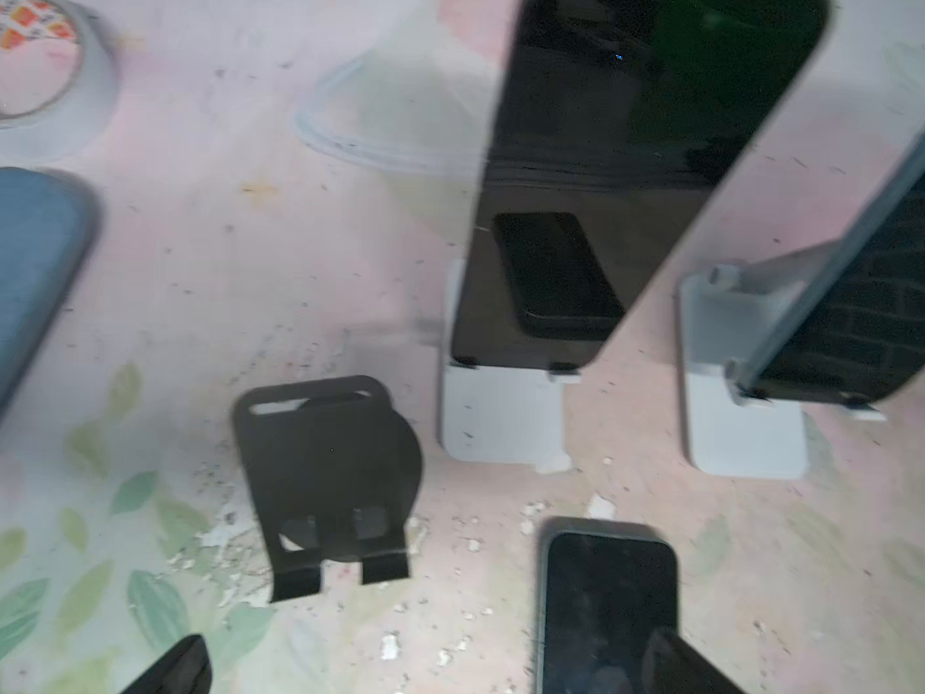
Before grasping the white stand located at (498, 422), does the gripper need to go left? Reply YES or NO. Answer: NO.
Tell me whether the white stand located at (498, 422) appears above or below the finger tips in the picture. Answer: Above.
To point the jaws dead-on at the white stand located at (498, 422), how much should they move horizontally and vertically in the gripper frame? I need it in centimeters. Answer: 4.4 to the right / 3.4 down
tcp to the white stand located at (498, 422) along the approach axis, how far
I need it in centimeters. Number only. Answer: 15.0
